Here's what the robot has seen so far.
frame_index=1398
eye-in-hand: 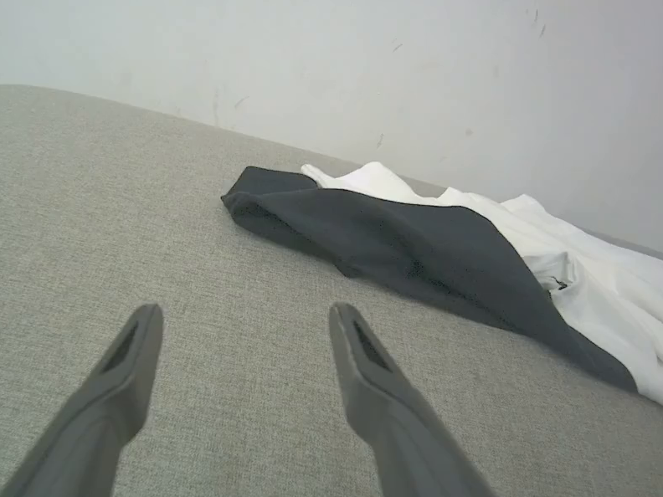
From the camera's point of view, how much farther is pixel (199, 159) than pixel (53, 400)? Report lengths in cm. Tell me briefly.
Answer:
20.8 cm more distance.
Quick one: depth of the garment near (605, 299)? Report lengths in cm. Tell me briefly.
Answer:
30.9 cm from the camera.
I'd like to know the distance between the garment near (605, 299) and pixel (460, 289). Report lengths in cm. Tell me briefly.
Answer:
Somewhere around 10.2 cm.
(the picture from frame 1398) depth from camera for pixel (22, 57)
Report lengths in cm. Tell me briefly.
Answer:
Depth: 57.1 cm.
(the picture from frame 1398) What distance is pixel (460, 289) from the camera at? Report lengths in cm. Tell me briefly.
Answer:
Roughly 29.2 cm.
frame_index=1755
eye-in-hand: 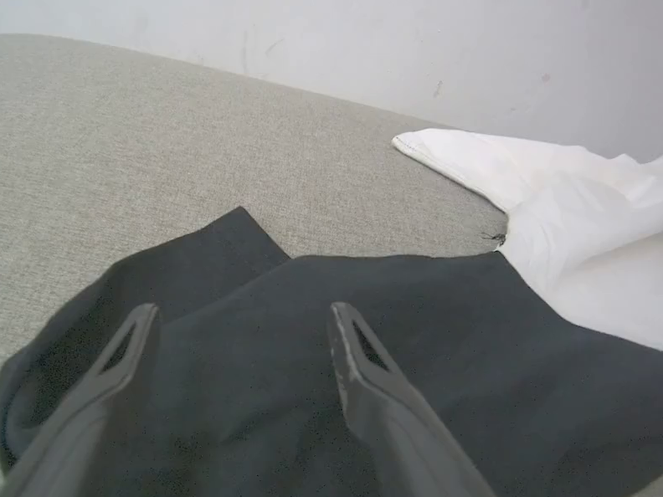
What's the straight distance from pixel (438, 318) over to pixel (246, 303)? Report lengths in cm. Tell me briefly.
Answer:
roughly 8.6 cm
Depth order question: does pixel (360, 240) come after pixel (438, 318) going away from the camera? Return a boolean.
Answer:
True
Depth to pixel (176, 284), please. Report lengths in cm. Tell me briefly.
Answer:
17.3 cm or so.
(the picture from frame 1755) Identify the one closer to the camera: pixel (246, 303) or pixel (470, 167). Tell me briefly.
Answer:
pixel (246, 303)
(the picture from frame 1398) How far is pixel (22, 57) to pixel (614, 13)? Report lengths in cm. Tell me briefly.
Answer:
That's roughly 85.4 cm.
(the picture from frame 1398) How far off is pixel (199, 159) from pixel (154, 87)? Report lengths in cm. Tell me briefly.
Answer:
The distance is about 32.6 cm.
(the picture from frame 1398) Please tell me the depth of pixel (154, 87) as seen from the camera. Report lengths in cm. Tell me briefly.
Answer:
Close to 61.1 cm.
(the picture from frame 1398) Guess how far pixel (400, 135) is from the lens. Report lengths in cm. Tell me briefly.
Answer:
Roughly 67.6 cm.
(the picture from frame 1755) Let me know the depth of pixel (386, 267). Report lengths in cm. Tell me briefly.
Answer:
It's about 20.6 cm away.
